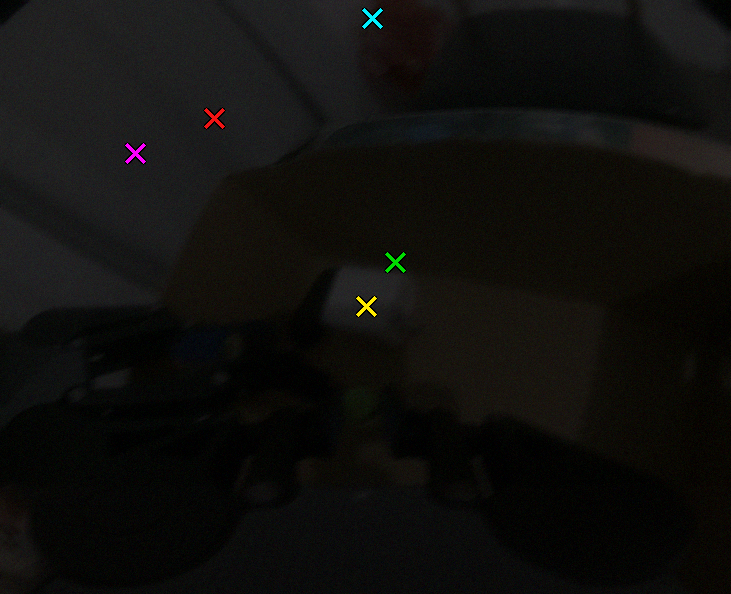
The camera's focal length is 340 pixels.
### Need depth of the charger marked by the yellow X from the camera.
Approx. 20.0 centimeters.

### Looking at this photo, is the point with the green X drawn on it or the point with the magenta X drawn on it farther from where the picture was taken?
The point with the magenta X drawn on it.

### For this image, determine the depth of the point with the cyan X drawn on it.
Approx. 68.1 centimeters.

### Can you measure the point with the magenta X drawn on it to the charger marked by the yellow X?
Approx. 96.5 centimeters.

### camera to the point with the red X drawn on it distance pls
Approx. 87.0 centimeters.

